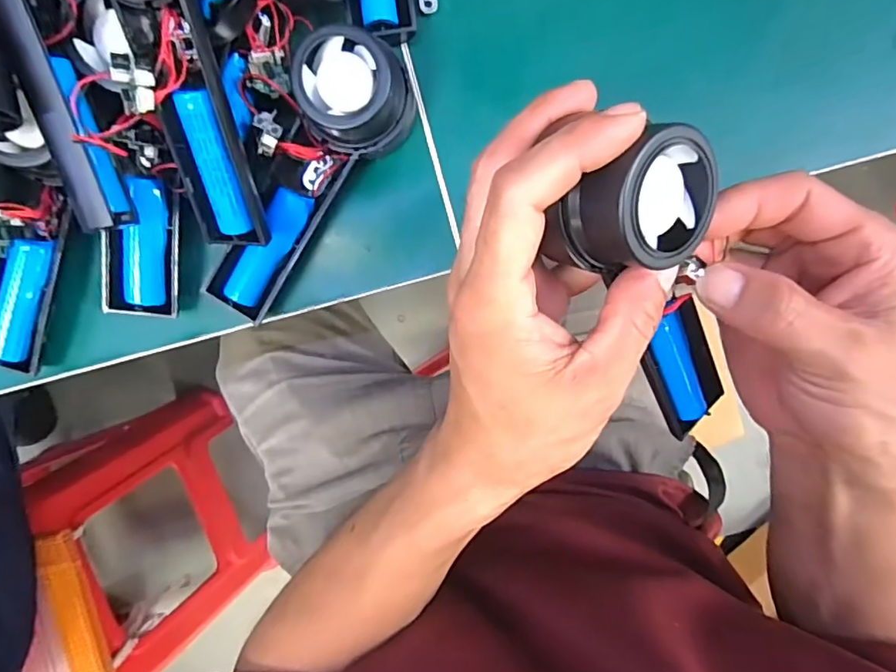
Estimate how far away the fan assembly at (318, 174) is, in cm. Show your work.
Edges: (382, 40), (246, 318)
Actual size: about 16.5 cm
Size in the image = sqrt((382 - 246)^2 + (318 - 40)^2) = 309 px
Focal length: about 540 px
Distance = focal length * actual size / size in the image = 540 * 16.5 / 309 = 28.8 cm
